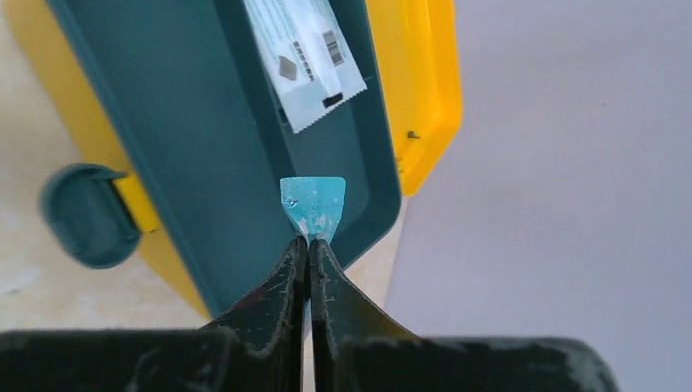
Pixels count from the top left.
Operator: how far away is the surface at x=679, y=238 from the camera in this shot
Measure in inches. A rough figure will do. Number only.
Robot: 14
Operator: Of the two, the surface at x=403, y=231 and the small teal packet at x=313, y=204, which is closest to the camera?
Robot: small teal packet at x=313, y=204
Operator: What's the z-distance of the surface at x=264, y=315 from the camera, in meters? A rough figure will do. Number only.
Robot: 0.09
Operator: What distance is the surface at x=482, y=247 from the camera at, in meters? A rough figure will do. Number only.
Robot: 0.48
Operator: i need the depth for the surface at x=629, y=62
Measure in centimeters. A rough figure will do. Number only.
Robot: 40
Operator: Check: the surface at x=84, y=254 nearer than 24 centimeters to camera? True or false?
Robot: True
